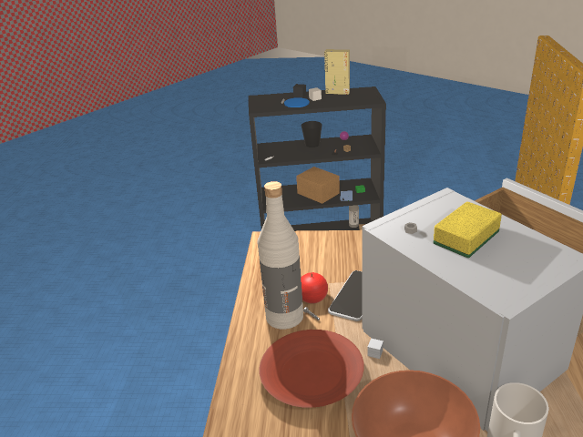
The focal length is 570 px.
[request] 80 cm — is the plate at <311, 368> closer than that to the camera?
(A) Yes
(B) No
[reply] B
[request] Guess how far the point at <578, 211> is from the lens.
(A) 30.1 cm
(B) 67.8 cm
(C) 45.2 cm
(D) 101.9 cm
[reply] D
[request] So how far is the cube at <375, 348> from the phone at <349, 299>?
(A) 16.5 cm
(B) 33.8 cm
[reply] A
[request] Which of the sponge at <466, 228> and the cube at <375, 348> is at the front, depth-wise?
(A) the sponge
(B) the cube
[reply] A
[request] Of the point at <404, 376> and the point at <354, 296>, is the latter farther from the camera?
(A) Yes
(B) No
[reply] A
[request] Along the viewing direction, how far away is the point at <80, 334>?
(A) 223.1 cm
(B) 123.7 cm
[reply] A
[request] I want to know how far the point at <424, 334> is from the camera.
(A) 31.8 cm
(B) 93.7 cm
(C) 18.6 cm
(D) 54.6 cm
[reply] B
